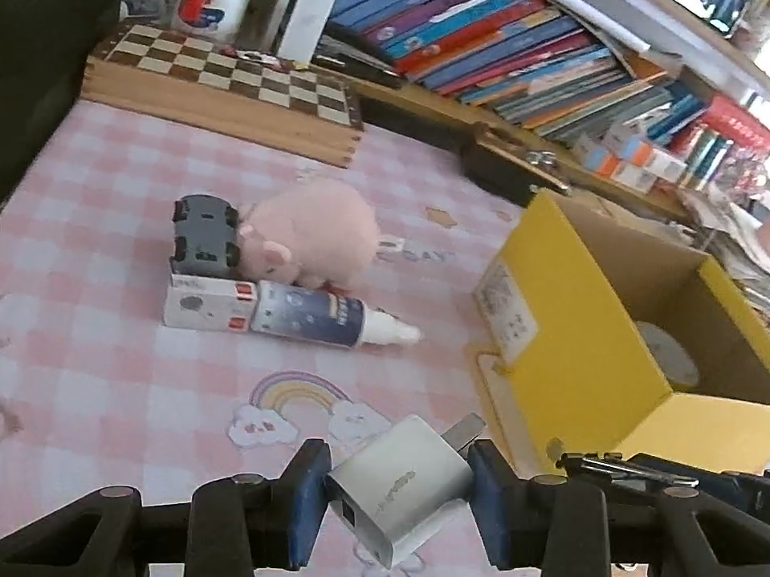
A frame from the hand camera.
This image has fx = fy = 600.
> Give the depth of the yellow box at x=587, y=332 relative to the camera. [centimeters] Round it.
39
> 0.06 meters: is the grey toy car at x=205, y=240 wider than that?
no
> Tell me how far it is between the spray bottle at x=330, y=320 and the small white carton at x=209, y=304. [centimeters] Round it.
8
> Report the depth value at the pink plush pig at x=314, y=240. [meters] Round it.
0.40
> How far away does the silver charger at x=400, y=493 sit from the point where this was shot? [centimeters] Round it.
13
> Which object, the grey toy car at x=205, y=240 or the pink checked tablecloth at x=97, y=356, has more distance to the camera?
grey toy car
